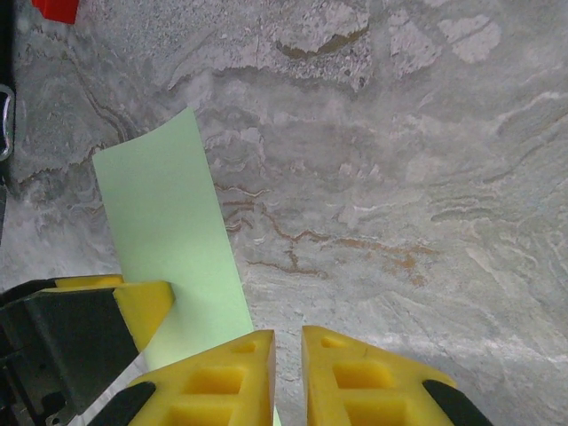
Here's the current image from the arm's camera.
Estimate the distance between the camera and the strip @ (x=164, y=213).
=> 20.8 cm
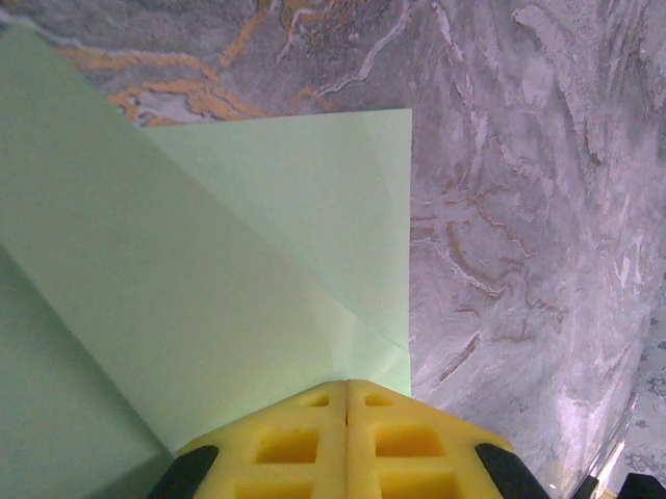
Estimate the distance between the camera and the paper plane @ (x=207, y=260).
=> 6.4 cm
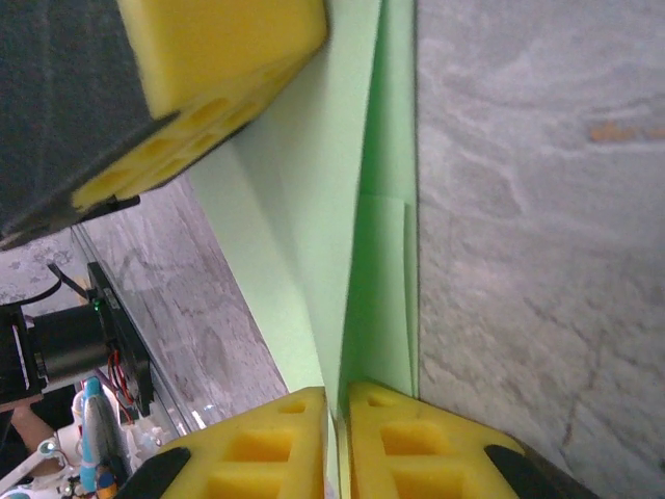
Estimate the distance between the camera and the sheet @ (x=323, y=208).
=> 8.6 cm
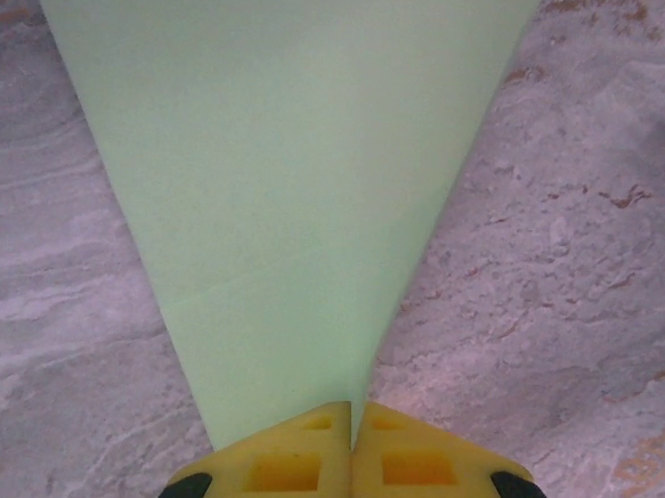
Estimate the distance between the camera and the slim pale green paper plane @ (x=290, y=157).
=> 9.3 cm
